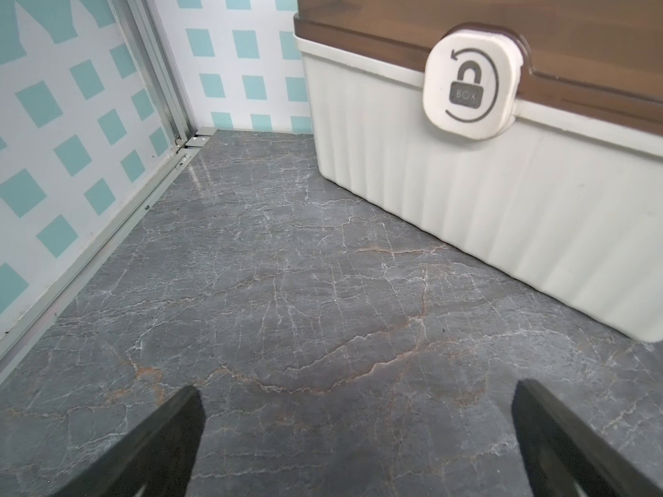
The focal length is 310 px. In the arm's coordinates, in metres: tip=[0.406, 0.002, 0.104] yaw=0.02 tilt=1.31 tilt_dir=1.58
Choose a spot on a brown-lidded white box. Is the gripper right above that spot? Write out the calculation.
Brown-lidded white box: pixel (532, 177)
Where the gripper would land: (353, 483)
Error right in the picture ≈ 0.104 m
Error up in the picture ≈ 0.117 m
Picture right, in the arm's axes = (cos(yaw), sin(yaw)) = (cos(0.02), sin(0.02)) = (1.000, 0.020)
Picture up, in the arm's axes = (-sin(yaw), cos(yaw)) = (-0.020, 1.000)
Move = error right × picture right + error up × picture up = 0.104 × (1.000, 0.020) + 0.117 × (-0.020, 1.000) = (0.102, 0.119) m
New position = tip + move = (0.406, 0.002) + (0.102, 0.119) = (0.508, 0.121) m
Length of the move = √(0.102² + 0.119²) = 0.157 m
Lined up (within 0.02 m)? 0.157 ≥ 0.02, so no
